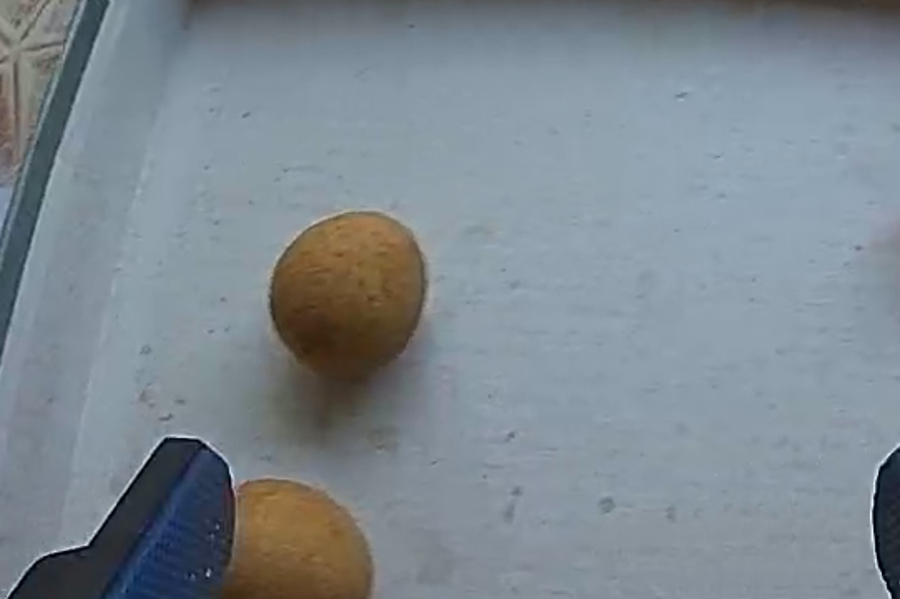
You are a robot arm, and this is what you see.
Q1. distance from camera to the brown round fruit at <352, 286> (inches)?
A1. The depth is 5.9 inches.

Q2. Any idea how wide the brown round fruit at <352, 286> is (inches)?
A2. 1.0 inches

